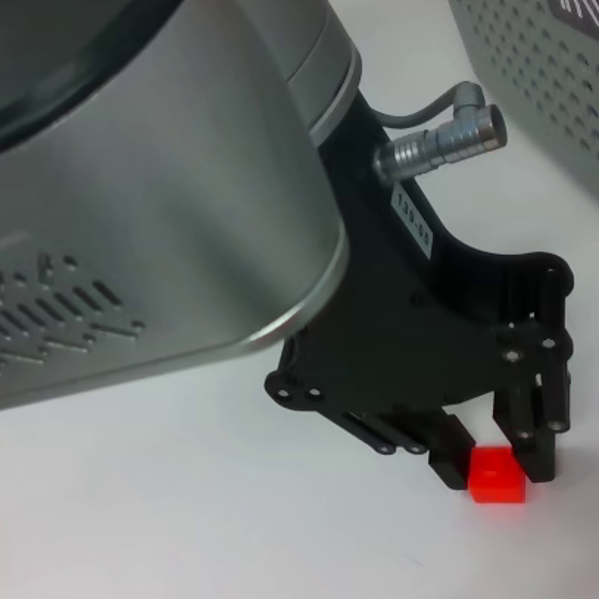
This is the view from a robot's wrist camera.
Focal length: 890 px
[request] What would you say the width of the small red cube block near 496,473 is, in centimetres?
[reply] 1.6 cm
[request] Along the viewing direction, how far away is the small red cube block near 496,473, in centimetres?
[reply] 28.0 cm
